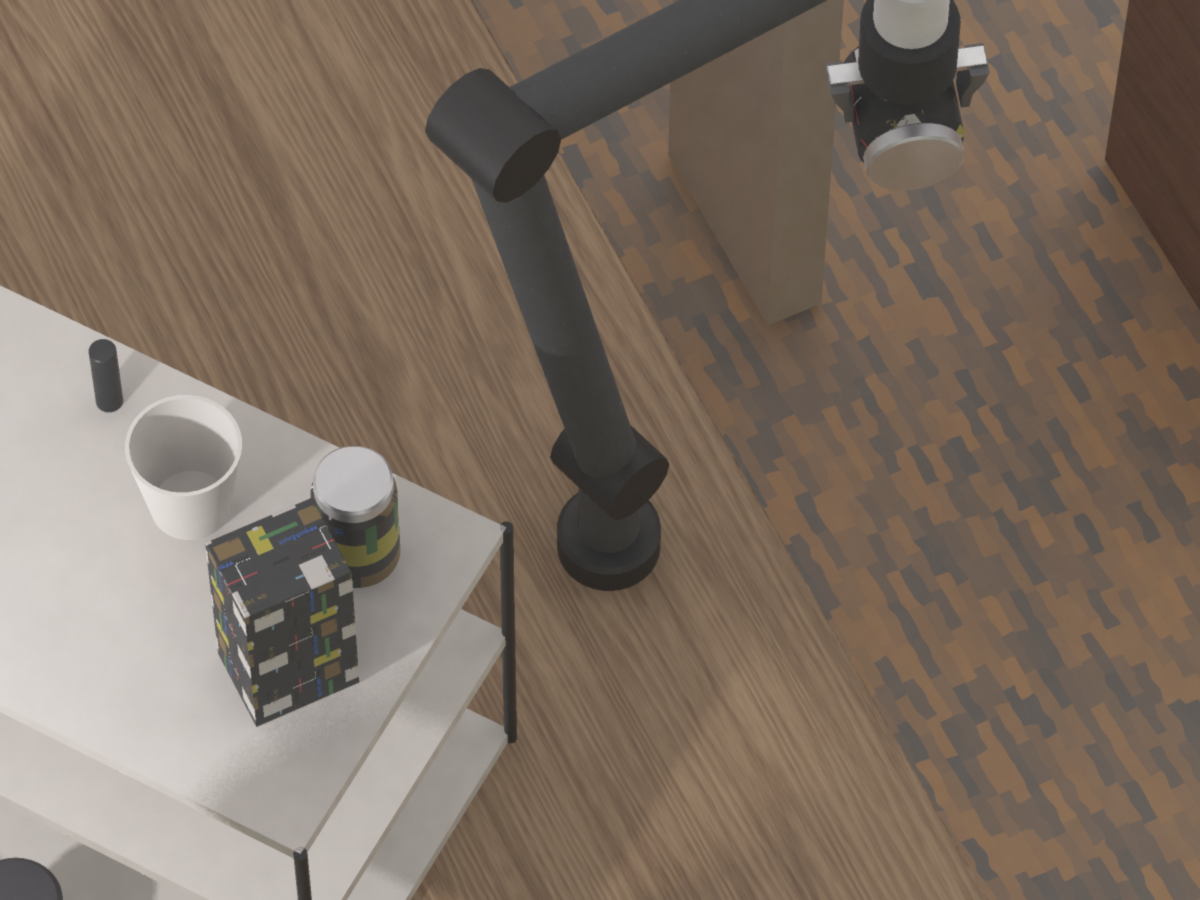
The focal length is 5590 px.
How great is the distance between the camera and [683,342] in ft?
18.215

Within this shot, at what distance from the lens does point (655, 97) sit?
18.692 feet

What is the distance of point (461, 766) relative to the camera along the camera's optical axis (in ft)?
14.215

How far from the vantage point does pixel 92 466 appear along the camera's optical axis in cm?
409.2

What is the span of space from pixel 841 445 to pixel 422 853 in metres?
1.294

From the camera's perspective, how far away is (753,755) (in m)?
4.354

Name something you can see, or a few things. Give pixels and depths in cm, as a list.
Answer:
- cup [185, 463]: 407.9 cm
- jar [360, 511]: 394.8 cm

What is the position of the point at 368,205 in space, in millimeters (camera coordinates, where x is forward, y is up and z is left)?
(4605, 201, 191)

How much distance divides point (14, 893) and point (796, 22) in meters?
1.331

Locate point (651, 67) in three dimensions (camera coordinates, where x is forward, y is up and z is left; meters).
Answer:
(3.848, 0.263, -0.035)

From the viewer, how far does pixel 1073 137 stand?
567.5 centimetres

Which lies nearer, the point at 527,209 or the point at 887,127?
the point at 527,209

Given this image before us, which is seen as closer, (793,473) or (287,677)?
(287,677)

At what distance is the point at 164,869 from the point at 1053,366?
1.672m

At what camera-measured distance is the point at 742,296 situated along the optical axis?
5579 millimetres

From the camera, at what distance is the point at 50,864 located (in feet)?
14.072

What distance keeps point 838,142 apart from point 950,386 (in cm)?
30.6

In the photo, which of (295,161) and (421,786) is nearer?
(421,786)
